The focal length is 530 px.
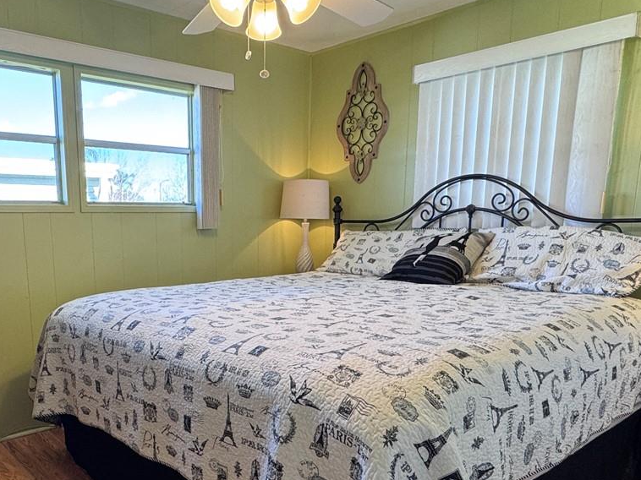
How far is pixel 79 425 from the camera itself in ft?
7.00

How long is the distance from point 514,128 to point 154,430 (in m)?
2.55

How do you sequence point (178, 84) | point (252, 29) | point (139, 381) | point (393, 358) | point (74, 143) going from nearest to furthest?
point (393, 358), point (139, 381), point (252, 29), point (74, 143), point (178, 84)

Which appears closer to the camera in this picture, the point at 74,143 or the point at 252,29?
the point at 252,29

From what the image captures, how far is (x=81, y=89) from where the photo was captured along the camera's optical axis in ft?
9.50

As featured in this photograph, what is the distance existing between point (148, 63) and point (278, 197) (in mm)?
1350

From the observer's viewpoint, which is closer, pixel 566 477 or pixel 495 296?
pixel 566 477

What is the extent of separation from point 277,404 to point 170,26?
108 inches

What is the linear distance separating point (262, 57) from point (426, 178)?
1.38 m

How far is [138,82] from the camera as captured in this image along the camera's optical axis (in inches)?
126

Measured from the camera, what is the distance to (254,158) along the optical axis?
3852 millimetres

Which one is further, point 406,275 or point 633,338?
point 406,275

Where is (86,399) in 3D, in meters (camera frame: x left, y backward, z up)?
(0.96, -1.97, -0.65)

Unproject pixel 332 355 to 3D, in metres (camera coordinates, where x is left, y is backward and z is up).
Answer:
(-0.02, -1.39, -0.31)

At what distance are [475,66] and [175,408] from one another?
2623 mm

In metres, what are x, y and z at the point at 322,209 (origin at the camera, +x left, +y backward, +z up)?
(0.03, -3.87, 0.18)

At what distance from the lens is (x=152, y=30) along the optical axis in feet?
10.5

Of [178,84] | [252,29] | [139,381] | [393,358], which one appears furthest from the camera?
[178,84]

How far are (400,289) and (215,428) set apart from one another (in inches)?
55.1

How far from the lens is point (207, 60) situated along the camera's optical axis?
3.51 meters

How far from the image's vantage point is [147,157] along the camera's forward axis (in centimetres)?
328

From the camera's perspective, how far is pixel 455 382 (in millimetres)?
1316

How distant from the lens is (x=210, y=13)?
2308mm
